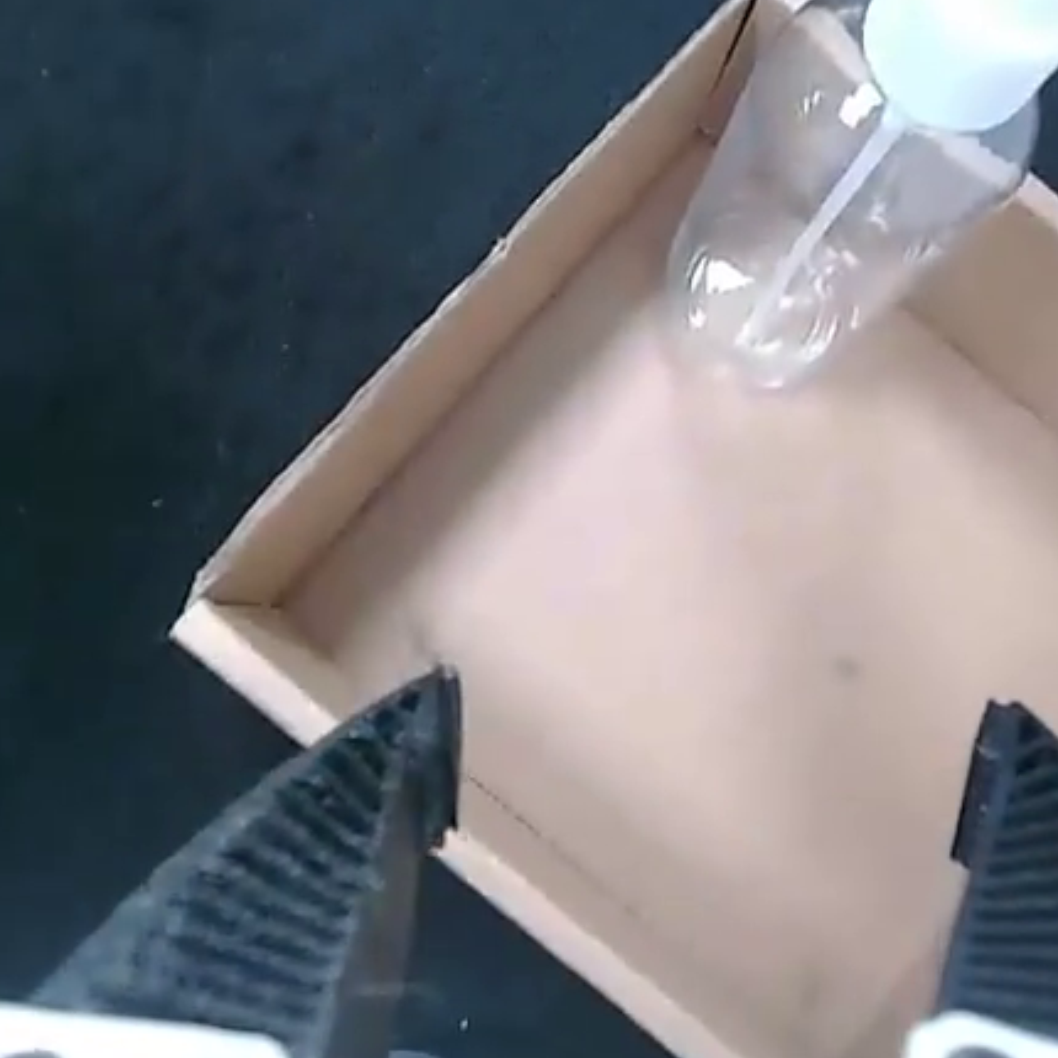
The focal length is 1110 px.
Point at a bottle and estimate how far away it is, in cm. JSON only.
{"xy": [884, 124], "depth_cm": 14.3}
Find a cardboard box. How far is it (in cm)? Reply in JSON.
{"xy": [729, 616], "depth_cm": 23.9}
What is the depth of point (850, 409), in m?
0.24
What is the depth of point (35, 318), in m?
0.23
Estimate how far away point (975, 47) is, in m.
0.13
